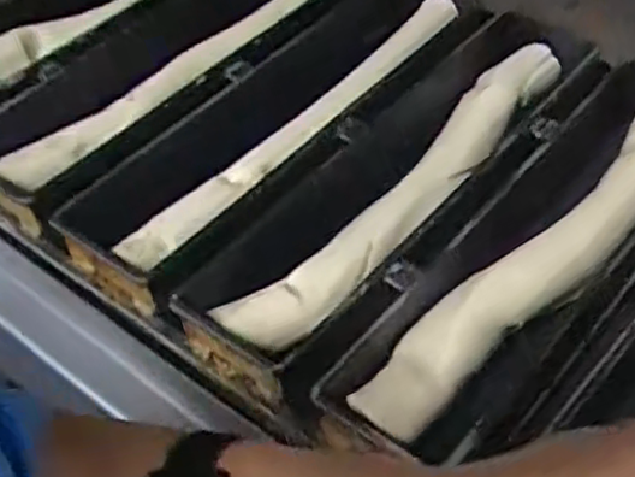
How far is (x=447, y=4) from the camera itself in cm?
70.5

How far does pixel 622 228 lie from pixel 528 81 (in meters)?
0.163

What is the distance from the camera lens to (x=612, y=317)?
1.714 ft

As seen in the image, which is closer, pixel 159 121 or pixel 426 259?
pixel 426 259

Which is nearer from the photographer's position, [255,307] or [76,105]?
[255,307]

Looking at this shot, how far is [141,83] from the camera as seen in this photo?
0.668m

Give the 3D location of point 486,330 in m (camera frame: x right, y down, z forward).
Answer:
(0.104, 0.056, 0.504)

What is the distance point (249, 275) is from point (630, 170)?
0.906ft

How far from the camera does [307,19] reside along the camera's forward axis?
67.7 cm

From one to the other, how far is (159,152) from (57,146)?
3.07 inches

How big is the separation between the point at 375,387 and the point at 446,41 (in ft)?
1.069

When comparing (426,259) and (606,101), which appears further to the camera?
(606,101)

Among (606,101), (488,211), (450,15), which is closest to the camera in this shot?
(488,211)

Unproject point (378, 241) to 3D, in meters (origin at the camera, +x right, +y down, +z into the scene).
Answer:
(0.042, 0.002, 0.574)

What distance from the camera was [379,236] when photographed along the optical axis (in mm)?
575

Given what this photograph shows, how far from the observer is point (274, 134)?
2.072 ft

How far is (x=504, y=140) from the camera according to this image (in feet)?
1.930

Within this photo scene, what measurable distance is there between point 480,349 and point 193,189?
24.1 cm

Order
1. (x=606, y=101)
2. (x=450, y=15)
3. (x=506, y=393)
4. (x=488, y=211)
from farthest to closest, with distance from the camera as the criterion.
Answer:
(x=450, y=15) > (x=606, y=101) > (x=488, y=211) > (x=506, y=393)

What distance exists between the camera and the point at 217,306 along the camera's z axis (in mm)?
538

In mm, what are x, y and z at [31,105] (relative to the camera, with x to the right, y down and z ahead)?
(-199, -92, 627)

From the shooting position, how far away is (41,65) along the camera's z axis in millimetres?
663

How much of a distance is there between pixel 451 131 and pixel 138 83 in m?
0.243
